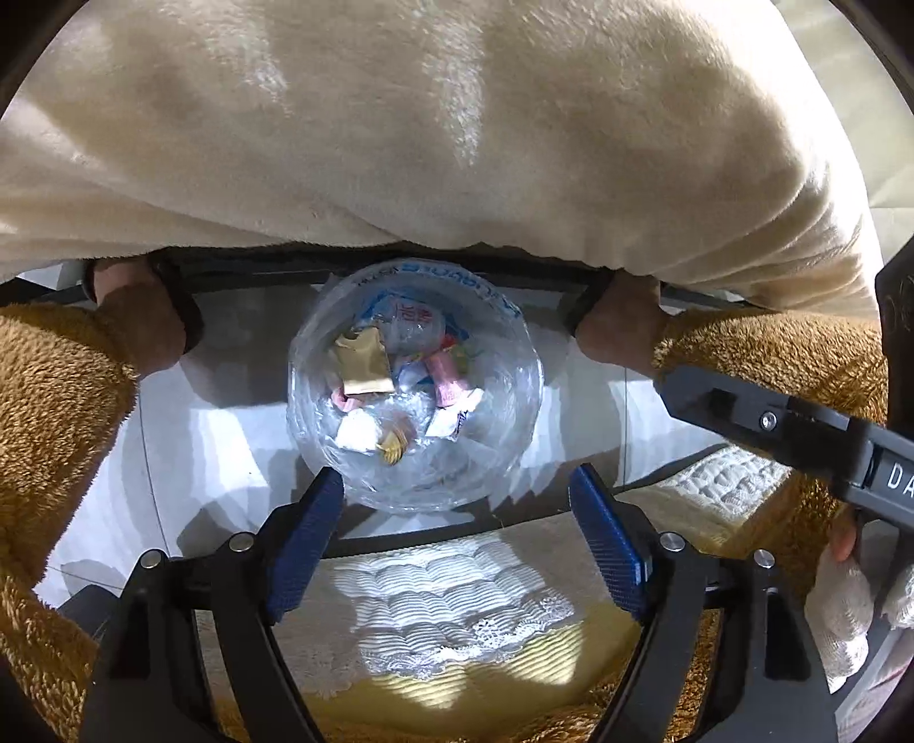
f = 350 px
So to get the pink carton at pixel 446,380 to the white quilted cloth at pixel 457,606, are we moving it closer to the camera or farther from the camera? Answer: Closer
versus the large cream plush pillow at pixel 429,132, is the pink carton at pixel 446,380 farther or closer in camera depth? Answer: Farther
Going from the white quilted cloth at pixel 457,606 to the tan packet at pixel 363,366, what are the camera-frame left/right, up/down and forward/back distances? Use metres. Answer: 0.102 meters left, 0.208 meters up, 0.116 meters forward
Is the measured width of the tan packet at pixel 363,366 below 0.13 meters? Answer: Yes
In the displayed image, does the tan packet at pixel 363,366 lie down or up relative to the large cream plush pillow at pixel 429,132? Answer: Down
Considering only the image's vertical axis, to reach the large cream plush pillow at pixel 429,132, which way does the pink carton at pixel 446,380 need to move? Answer: Up
